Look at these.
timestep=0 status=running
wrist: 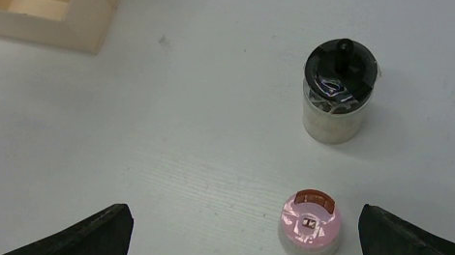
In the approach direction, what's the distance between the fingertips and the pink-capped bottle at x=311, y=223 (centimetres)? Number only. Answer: 7.3
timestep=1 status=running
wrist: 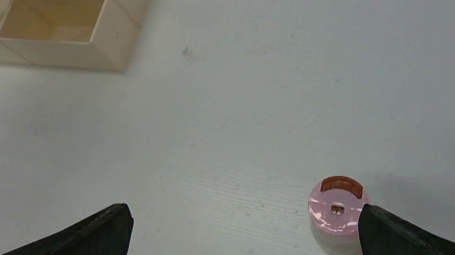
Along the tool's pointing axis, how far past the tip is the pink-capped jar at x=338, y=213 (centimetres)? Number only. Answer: 7.4
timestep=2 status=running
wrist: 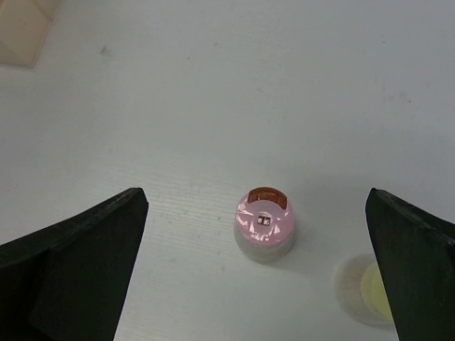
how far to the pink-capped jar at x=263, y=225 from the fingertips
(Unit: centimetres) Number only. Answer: 14.2
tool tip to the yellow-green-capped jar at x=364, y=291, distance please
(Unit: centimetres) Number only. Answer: 19.0
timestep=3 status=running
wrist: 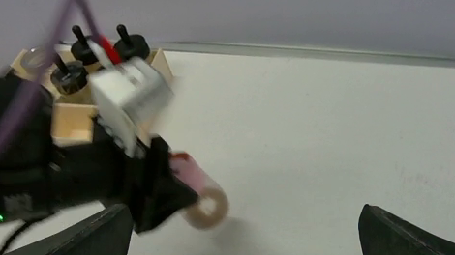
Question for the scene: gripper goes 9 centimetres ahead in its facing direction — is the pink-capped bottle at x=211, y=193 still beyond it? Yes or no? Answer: yes
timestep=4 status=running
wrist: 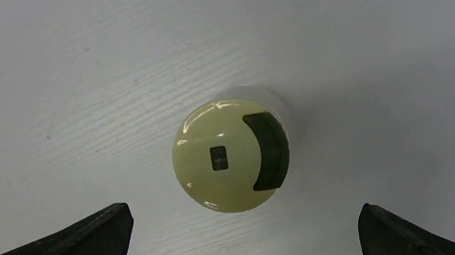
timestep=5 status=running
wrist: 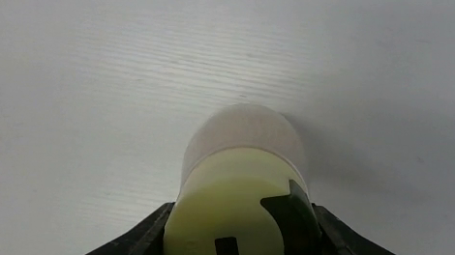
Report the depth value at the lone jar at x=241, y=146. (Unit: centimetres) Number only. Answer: 13.5
